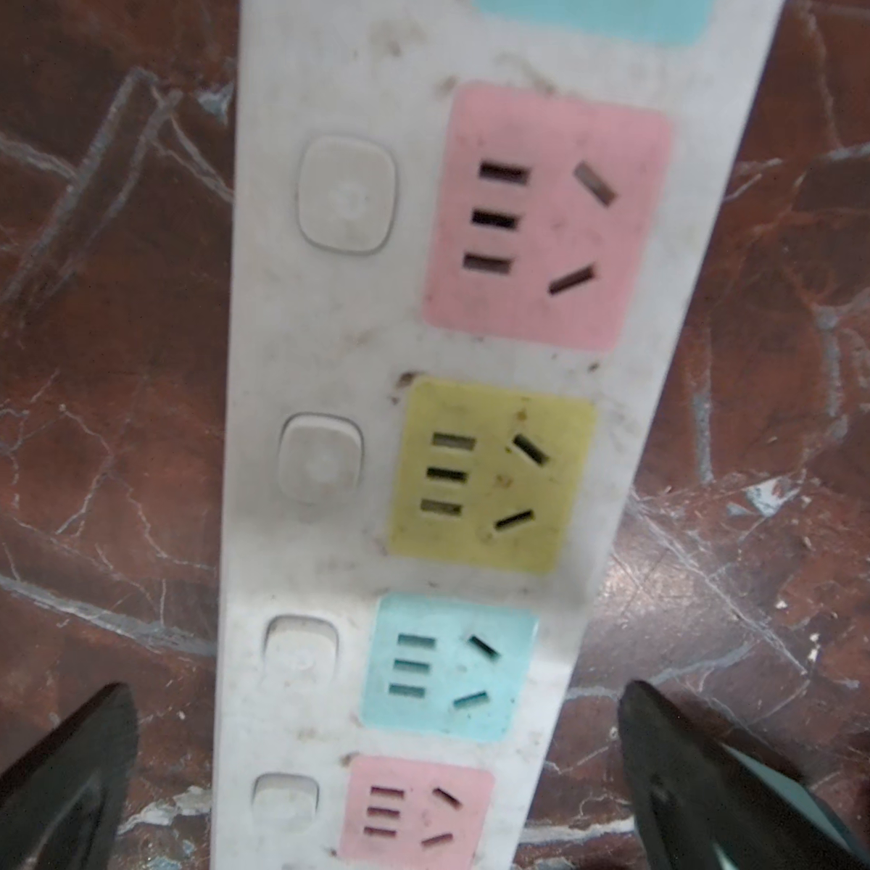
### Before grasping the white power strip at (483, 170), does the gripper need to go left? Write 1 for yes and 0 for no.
0

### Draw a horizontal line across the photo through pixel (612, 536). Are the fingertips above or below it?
below

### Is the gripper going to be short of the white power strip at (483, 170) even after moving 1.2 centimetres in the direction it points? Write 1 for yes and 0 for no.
1

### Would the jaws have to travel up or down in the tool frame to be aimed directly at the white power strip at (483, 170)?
up

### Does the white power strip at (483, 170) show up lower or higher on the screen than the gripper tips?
higher

